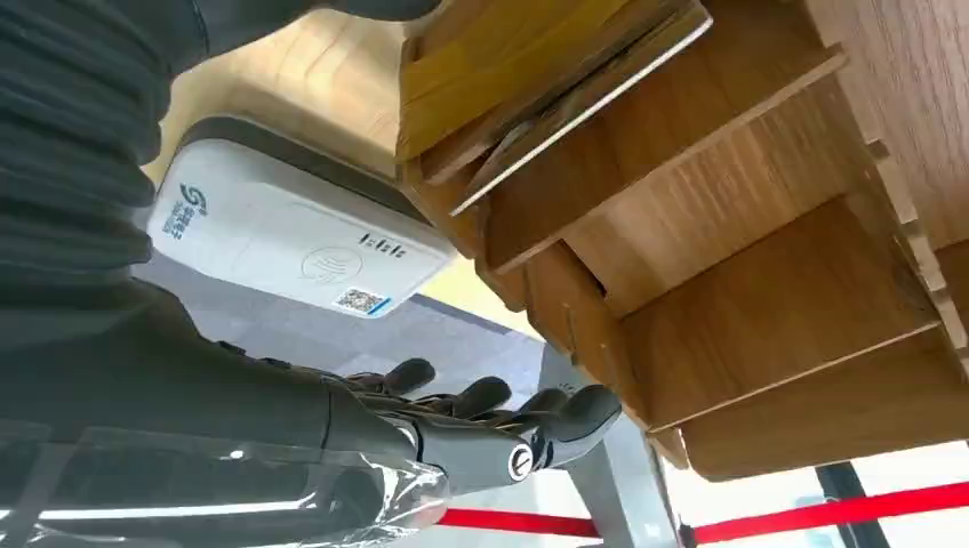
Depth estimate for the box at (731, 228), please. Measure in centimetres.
18.1cm
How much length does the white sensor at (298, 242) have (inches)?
4.7in
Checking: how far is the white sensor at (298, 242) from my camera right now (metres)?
0.220m
